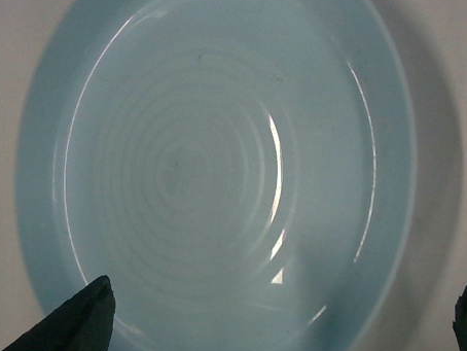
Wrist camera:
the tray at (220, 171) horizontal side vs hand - left
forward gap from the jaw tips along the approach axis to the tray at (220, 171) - 7.3 cm
